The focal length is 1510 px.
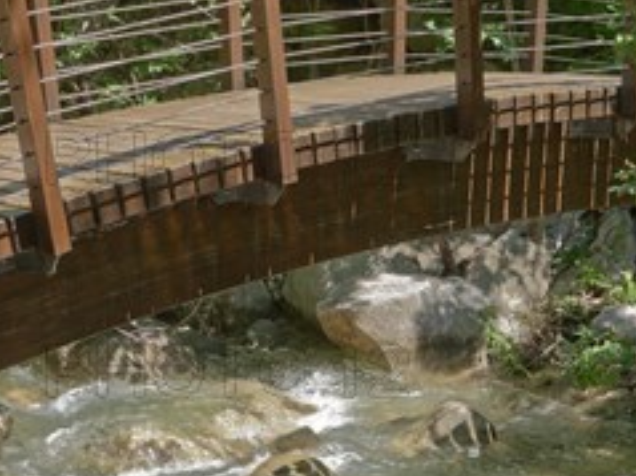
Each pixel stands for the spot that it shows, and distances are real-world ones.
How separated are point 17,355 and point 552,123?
282 cm

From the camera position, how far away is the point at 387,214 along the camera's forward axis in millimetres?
6303

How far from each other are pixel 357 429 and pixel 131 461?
5.07ft

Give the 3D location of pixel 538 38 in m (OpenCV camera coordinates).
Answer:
(1.16, -1.05, 7.92)

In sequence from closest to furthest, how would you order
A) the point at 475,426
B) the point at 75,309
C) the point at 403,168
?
1. the point at 75,309
2. the point at 403,168
3. the point at 475,426

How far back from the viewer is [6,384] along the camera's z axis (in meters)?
10.1

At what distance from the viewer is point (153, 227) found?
17.9ft

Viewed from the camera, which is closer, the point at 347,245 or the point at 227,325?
the point at 347,245

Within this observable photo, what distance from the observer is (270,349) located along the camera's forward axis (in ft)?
36.5

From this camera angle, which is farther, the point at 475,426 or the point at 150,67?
the point at 150,67

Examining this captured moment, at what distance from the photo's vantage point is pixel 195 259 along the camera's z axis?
5638mm

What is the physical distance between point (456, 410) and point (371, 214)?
3.35 metres

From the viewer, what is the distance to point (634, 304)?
36.4 ft

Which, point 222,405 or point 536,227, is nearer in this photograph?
point 222,405

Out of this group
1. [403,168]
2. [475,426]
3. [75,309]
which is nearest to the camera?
[75,309]

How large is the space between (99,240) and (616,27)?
7.41 ft

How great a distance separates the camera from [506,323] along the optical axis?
11124 millimetres

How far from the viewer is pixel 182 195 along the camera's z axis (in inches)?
215

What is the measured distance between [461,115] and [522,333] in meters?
5.00

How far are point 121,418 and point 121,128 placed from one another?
3591 mm

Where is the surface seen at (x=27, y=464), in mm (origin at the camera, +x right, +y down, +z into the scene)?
(-1695, 1321, 8805)

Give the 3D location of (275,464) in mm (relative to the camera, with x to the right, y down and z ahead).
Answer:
(-240, 1274, 8504)

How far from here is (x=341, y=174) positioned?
6058mm
